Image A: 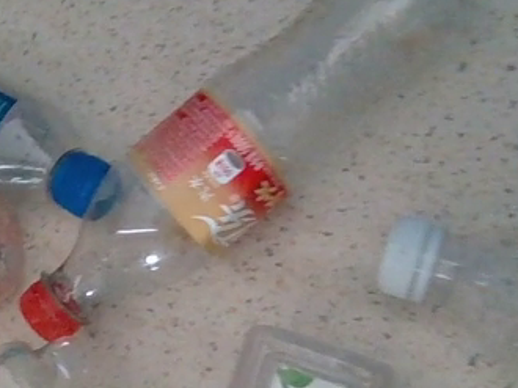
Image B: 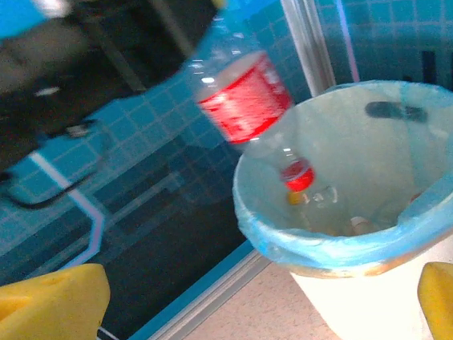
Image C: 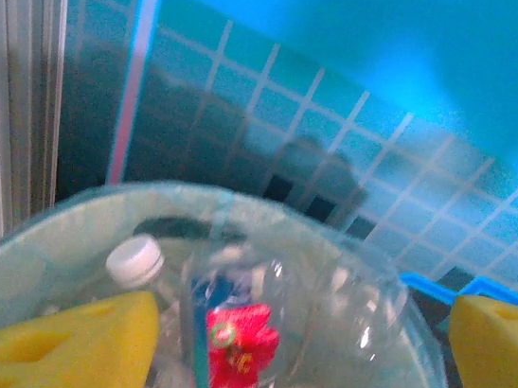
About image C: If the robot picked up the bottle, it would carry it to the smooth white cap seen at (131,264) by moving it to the left in the frame.
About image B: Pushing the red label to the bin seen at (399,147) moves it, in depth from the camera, farther
